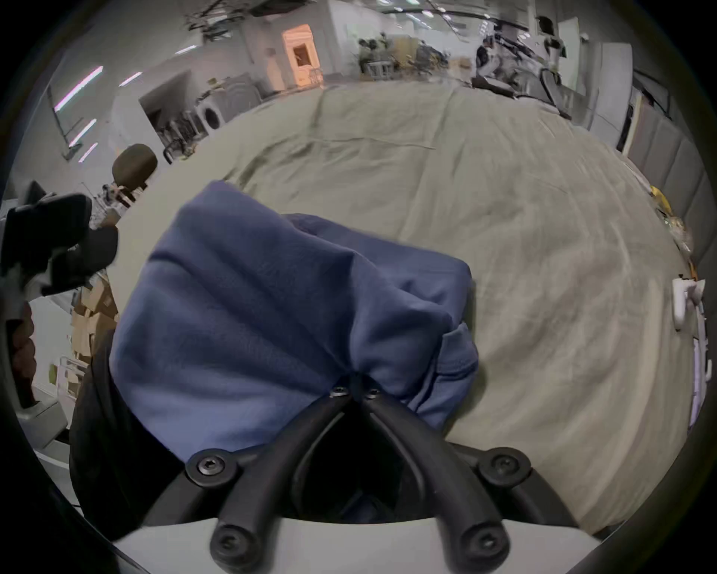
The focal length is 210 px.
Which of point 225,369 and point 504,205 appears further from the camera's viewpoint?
point 504,205

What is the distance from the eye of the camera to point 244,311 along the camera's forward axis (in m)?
0.105

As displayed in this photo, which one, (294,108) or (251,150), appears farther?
(294,108)

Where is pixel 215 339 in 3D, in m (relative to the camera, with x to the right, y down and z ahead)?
(-0.079, 0.029, 0.097)

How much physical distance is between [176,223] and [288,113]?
1.453ft

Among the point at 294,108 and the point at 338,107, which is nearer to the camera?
the point at 338,107

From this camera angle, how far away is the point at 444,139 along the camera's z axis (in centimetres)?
20.2

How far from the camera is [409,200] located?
0.155 meters

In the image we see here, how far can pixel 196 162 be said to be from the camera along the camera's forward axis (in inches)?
13.59

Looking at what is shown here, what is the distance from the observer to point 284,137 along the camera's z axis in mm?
267

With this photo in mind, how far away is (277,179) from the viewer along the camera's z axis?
8.10 inches

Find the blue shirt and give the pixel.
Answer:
[270, 311]

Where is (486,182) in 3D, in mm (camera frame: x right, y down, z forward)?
(116, -95, 155)

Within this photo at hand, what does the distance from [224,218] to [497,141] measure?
32.0cm

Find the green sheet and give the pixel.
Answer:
(466, 174)

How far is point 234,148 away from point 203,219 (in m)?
0.337

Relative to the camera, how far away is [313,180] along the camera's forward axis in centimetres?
18.8

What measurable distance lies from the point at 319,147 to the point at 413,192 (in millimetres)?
148

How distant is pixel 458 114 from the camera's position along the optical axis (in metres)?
0.253
